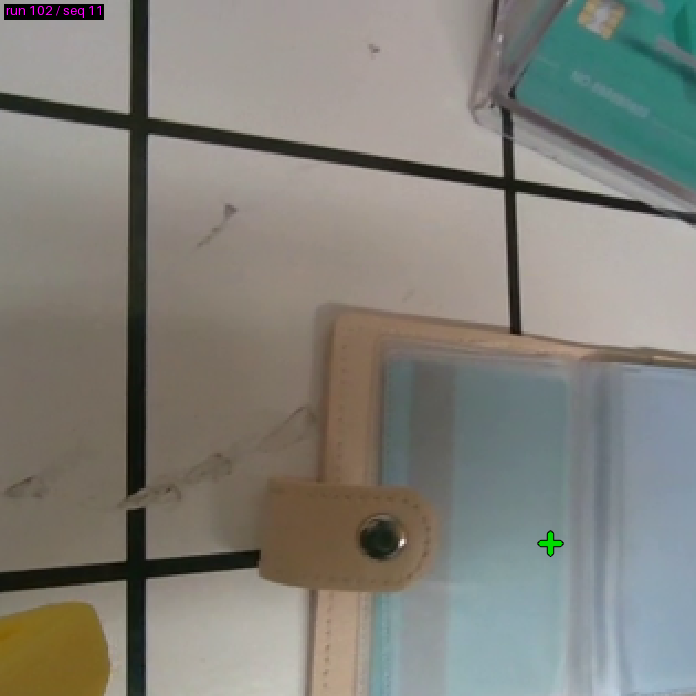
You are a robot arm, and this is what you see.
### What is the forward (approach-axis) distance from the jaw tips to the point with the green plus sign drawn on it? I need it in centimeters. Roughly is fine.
7 centimetres

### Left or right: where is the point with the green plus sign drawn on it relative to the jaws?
right

